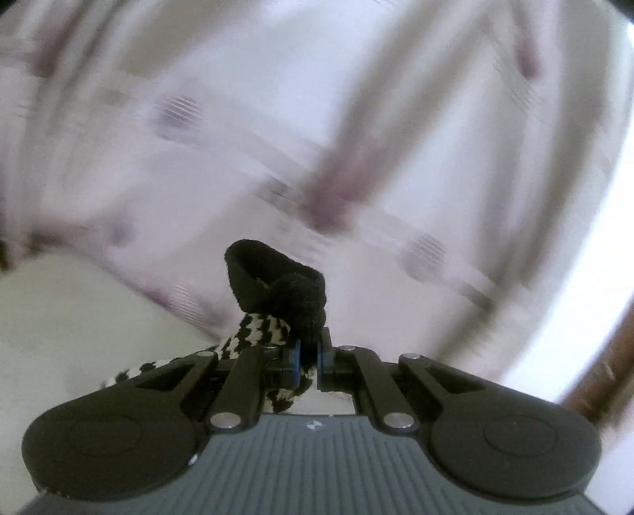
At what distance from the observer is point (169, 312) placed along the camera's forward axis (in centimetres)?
50.3

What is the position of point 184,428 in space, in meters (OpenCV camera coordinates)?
(-0.028, 0.037, 0.052)

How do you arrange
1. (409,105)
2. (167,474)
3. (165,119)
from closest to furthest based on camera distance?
(167,474), (409,105), (165,119)

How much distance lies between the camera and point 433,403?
6.6cm

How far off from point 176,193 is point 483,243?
550 mm

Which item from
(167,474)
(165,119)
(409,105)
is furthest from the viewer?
(165,119)

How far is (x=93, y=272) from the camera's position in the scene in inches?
17.62

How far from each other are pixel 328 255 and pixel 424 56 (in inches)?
12.84

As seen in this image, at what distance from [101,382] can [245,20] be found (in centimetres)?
56.8

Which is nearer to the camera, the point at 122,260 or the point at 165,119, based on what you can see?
the point at 165,119

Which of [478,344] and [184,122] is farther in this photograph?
[478,344]

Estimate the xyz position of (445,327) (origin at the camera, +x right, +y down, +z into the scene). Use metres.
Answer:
(0.269, 0.135, 0.546)

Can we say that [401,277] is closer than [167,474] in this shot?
No

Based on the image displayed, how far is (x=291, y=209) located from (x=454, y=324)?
396 millimetres

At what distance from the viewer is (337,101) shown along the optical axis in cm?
37.7

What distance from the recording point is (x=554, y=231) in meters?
0.409

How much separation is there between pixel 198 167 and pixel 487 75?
491mm

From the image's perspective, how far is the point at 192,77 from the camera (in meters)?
0.363

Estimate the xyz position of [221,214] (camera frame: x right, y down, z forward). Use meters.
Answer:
(-0.150, -0.077, 0.458)

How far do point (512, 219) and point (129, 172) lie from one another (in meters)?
0.687

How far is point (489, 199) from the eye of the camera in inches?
17.20

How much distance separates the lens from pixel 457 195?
1.417 ft

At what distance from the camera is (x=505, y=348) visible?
1.849 ft
